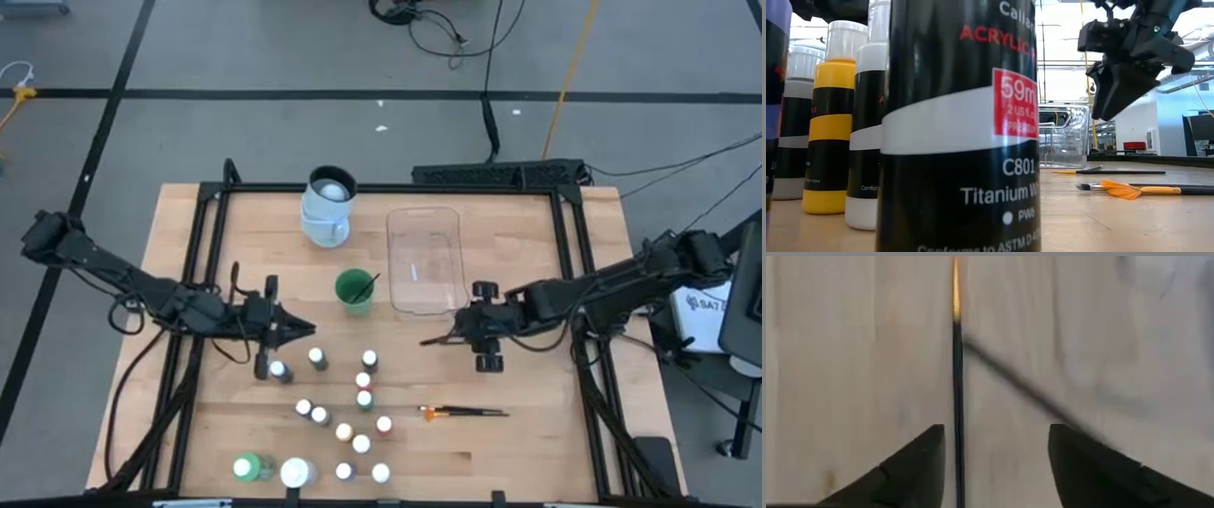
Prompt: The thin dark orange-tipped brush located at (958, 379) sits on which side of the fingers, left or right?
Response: left

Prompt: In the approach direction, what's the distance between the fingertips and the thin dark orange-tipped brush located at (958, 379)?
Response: roughly 61 millimetres

